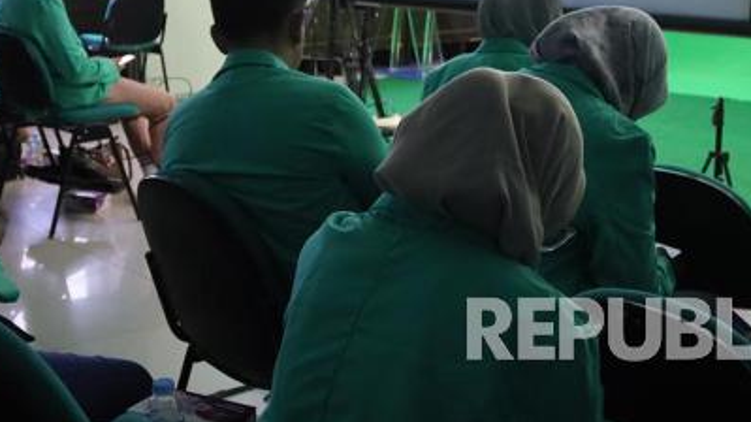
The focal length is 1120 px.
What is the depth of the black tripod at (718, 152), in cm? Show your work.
Endpoints: (719, 97), (727, 185)
Physical span ≈ 34.5 cm
Span in pixels = √((727 − 719)² + (185 − 97)²) = 88 px
Distance from the camera = focal length × physical span ÷ span in pixels = 1120 × 34.5 ÷ 88 = 439.1 cm
